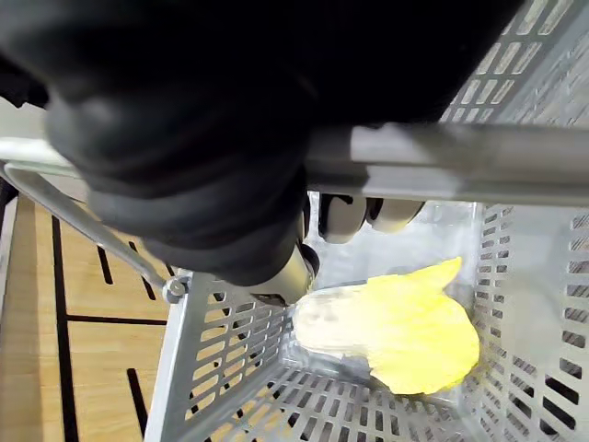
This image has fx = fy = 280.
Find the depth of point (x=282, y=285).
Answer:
90 mm
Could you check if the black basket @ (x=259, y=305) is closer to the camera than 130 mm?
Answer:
not found
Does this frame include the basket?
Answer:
yes
